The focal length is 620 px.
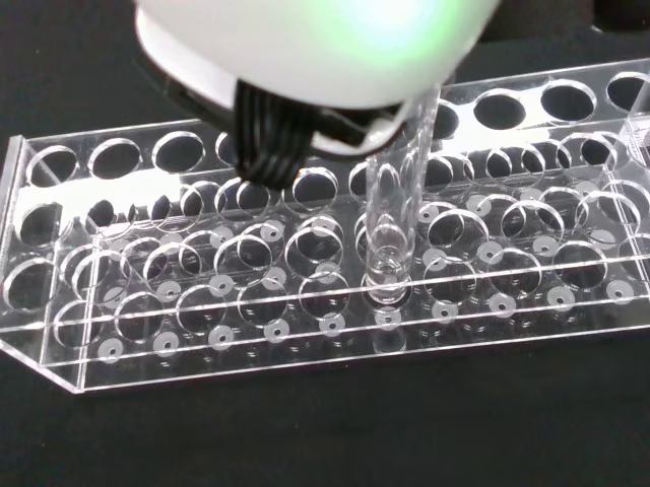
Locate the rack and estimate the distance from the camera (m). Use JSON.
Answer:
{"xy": [202, 334], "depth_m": 0.264}

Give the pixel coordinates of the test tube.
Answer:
(391, 222)

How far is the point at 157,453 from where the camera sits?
24.8 cm

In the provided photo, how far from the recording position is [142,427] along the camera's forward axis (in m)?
0.253

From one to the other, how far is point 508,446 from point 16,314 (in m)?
0.184

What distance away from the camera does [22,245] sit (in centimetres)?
22.5

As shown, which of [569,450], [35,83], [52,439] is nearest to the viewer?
[569,450]

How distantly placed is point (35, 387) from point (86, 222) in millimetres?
73

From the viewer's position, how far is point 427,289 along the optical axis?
26.3cm

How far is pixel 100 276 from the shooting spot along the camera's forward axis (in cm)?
27.3

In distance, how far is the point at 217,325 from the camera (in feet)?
0.869

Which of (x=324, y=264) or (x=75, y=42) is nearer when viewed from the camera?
(x=324, y=264)

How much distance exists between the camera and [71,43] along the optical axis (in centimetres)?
36.5

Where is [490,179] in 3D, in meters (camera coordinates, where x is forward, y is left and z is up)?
(0.270, -0.070, 0.029)

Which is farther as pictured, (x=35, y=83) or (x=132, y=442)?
(x=35, y=83)

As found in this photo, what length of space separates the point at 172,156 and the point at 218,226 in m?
0.054

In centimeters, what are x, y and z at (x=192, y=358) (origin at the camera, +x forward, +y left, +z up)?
(26.3, 5.7, -4.8)

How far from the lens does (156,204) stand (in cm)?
28.6

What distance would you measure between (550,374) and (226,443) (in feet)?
0.430
